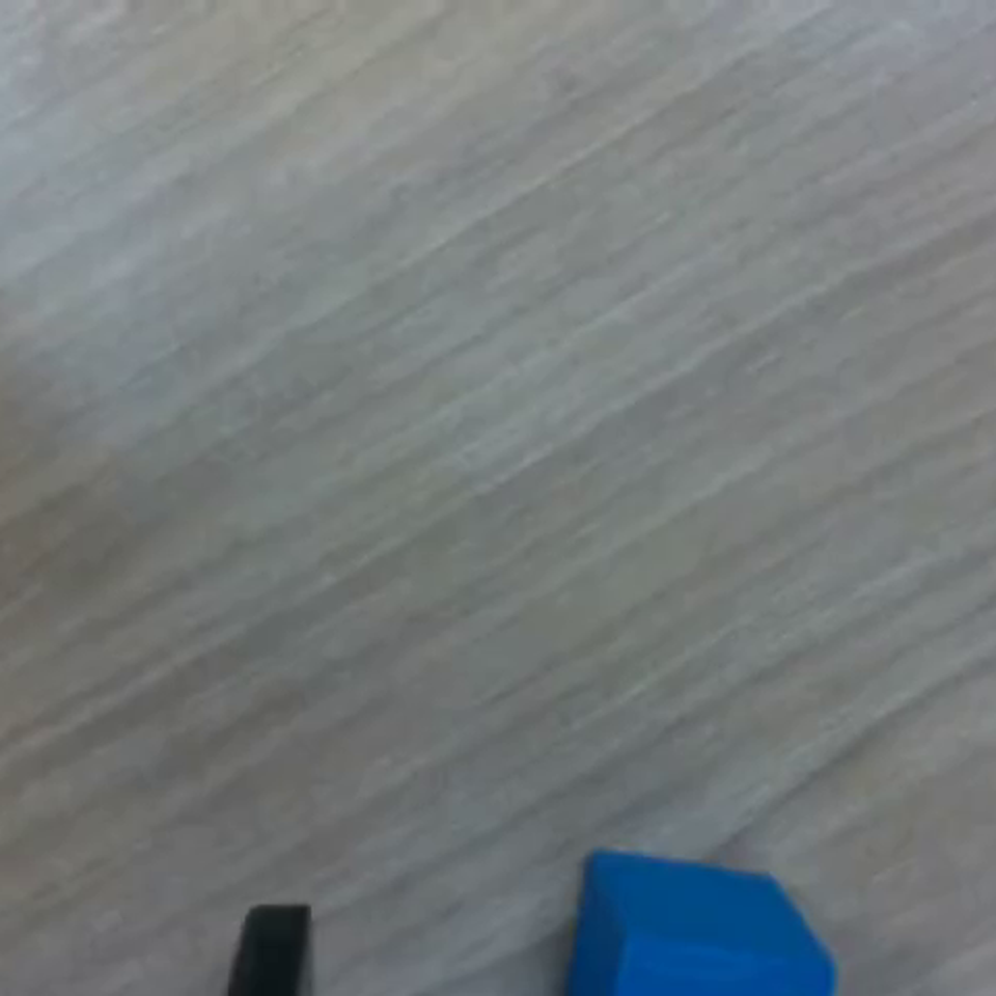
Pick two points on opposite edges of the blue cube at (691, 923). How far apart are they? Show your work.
Actual span ~ 2.8 cm
Edge pixels: (579, 923), (804, 923)
Span in the image = 804 - 579 = 225 px
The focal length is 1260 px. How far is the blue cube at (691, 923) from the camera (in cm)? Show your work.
Distance = focal length * actual span / span in the image = 1260 * 2.8 / 225 = 15.7 cm
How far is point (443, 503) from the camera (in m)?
0.164
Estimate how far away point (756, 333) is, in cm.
16.2
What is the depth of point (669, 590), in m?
0.166
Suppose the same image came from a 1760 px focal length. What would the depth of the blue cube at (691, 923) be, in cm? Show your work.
Distance = focal length * actual span / span in the image = 1760 * 2.8 / 225 = 21.9 cm
